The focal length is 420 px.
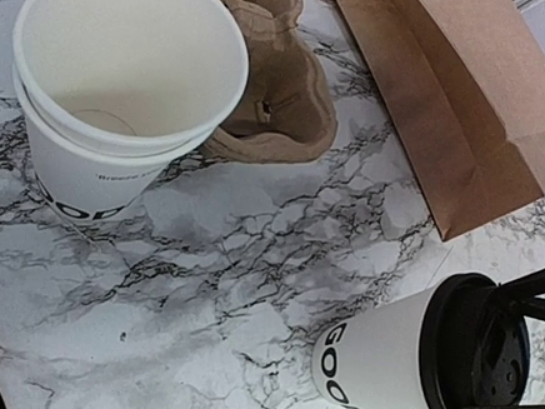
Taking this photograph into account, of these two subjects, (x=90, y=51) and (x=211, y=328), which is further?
(x=211, y=328)

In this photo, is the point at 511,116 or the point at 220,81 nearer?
the point at 220,81

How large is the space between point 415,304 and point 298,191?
14.1 cm

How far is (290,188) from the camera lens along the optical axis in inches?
12.43

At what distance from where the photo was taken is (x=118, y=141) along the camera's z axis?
0.12 metres

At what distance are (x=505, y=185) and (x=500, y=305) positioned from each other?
0.18 metres

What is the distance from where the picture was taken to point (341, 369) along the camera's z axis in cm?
24.0

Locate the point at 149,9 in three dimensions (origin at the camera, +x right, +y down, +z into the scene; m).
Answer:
(-0.055, -0.086, 0.169)

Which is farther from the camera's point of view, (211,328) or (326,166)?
(326,166)

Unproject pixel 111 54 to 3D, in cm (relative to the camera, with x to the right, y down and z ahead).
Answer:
(-8.0, -7.5, 19.2)

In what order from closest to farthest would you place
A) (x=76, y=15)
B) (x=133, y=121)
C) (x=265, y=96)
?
(x=76, y=15), (x=133, y=121), (x=265, y=96)

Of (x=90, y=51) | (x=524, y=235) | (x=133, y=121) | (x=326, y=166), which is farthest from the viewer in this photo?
(x=524, y=235)

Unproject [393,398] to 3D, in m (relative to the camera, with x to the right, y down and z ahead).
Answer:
(0.063, 0.102, 0.200)

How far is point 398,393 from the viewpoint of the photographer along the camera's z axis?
195 mm

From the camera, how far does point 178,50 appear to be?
7.27 inches

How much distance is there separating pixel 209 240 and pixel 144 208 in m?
0.05

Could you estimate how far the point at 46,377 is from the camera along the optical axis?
19.0 cm

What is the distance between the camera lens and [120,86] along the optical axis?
0.21 meters

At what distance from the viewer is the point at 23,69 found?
0.11 metres

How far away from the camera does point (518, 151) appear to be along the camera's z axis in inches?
12.22

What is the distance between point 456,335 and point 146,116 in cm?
19.5

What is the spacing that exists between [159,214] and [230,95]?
4.94 inches

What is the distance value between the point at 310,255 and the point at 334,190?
6.3 cm
